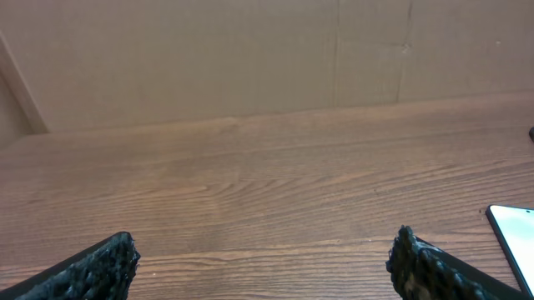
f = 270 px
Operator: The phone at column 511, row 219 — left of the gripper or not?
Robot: nope
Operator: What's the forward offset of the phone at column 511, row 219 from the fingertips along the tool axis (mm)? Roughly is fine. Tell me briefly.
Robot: About 157 mm.
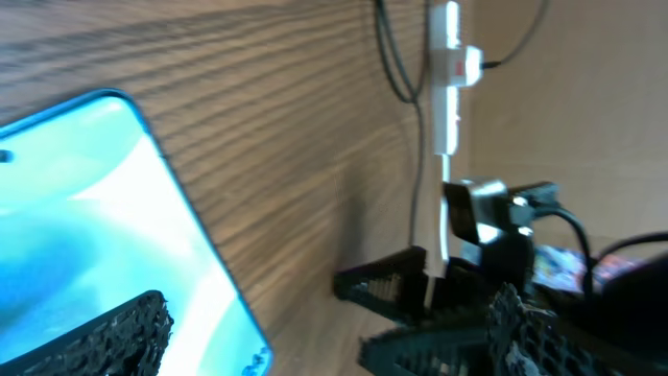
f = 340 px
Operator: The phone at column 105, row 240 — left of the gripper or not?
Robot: yep
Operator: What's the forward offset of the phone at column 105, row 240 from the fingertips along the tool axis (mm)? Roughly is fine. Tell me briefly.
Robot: About 16 mm.
